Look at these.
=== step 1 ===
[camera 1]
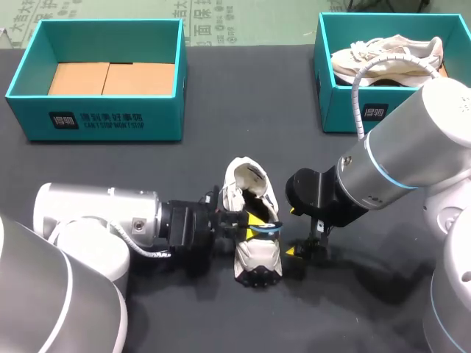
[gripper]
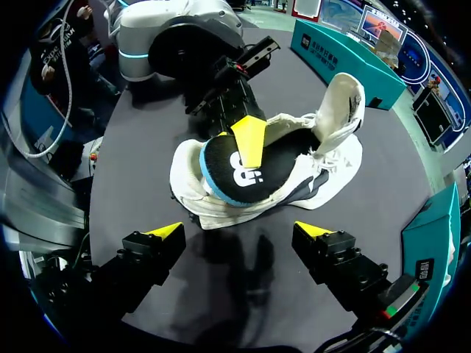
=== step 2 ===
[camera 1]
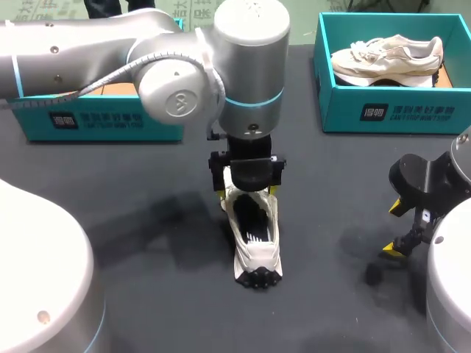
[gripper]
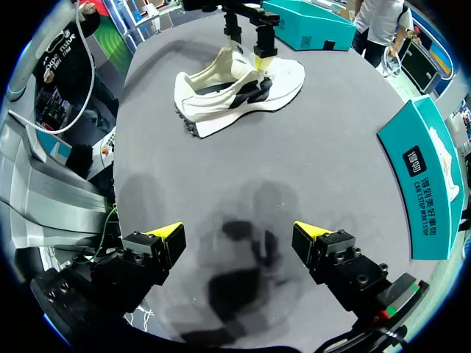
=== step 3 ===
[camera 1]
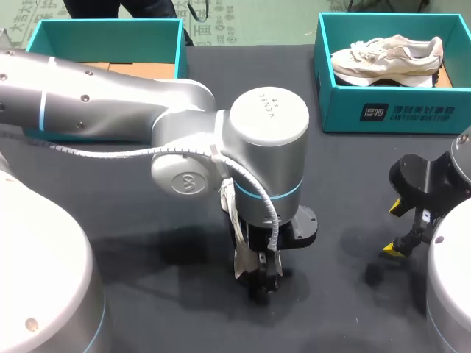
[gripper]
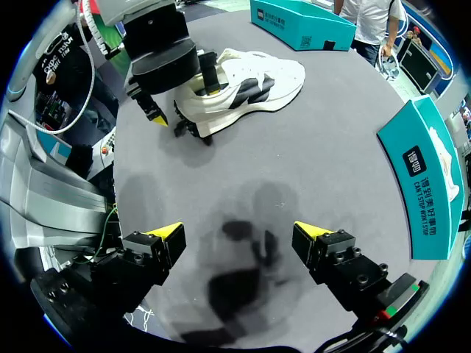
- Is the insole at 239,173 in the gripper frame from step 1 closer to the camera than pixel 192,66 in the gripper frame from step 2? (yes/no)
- Yes.
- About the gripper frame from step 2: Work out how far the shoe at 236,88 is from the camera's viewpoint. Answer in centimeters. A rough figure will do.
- About 22cm.
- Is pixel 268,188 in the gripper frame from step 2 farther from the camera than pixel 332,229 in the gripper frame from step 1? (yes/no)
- Yes.
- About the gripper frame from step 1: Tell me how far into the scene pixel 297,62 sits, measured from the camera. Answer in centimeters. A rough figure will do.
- About 40cm.
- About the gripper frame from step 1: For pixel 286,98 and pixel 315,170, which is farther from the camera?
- Pixel 286,98.
